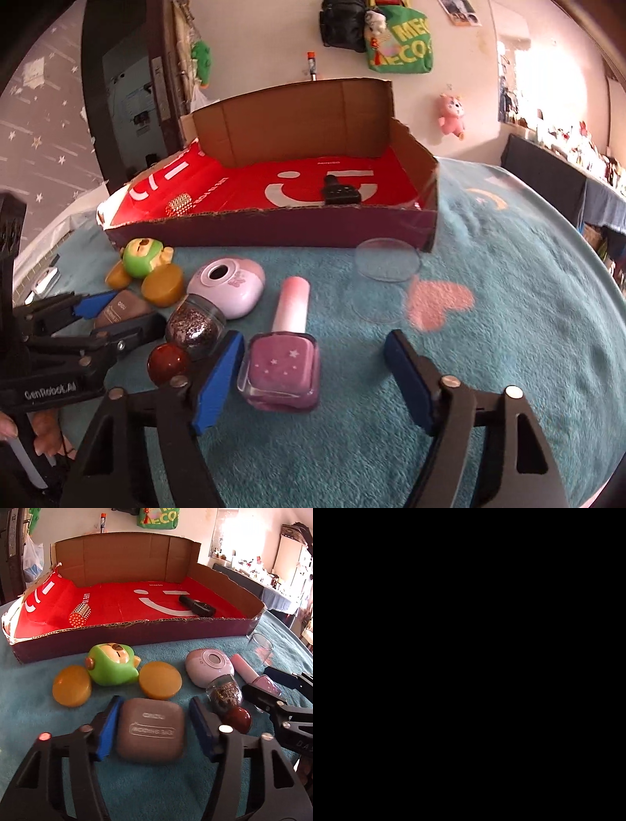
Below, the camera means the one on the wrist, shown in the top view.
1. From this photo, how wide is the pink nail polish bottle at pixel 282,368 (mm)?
approximately 31 millimeters
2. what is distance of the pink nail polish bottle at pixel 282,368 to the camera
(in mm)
approximately 92 millimeters
